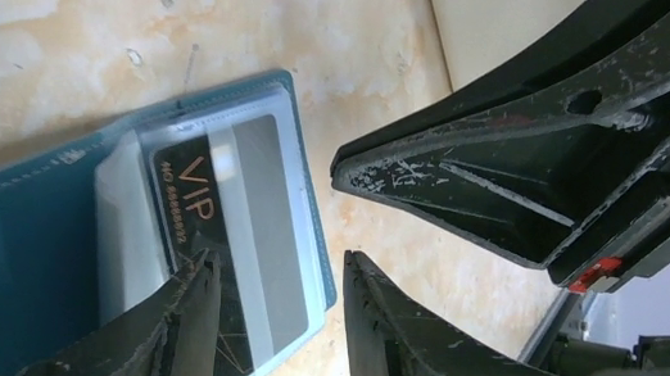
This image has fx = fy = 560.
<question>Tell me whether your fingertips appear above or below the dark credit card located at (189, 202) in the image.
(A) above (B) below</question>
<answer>B</answer>
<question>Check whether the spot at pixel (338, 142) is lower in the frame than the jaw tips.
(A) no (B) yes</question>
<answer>A</answer>
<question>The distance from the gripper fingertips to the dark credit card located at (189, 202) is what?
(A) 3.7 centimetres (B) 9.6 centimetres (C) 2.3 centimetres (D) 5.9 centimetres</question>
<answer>A</answer>
